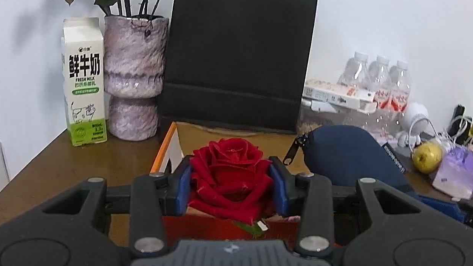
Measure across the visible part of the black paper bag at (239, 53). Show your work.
Physical span: about 25.1 cm
Edges: (167, 43), (306, 64)
Span in pixels = sqrt((306 - 167)^2 + (64 - 43)^2) = 141 px
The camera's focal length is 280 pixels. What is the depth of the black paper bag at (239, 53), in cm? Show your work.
Distance = focal length * physical span / span in pixels = 280 * 25.1 / 141 = 49.8 cm
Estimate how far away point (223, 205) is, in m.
0.12
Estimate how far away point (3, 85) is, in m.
0.61
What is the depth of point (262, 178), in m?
0.12
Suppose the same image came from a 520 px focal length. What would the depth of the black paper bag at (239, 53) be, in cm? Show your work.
Distance = focal length * physical span / span in pixels = 520 * 25.1 / 141 = 92.6 cm
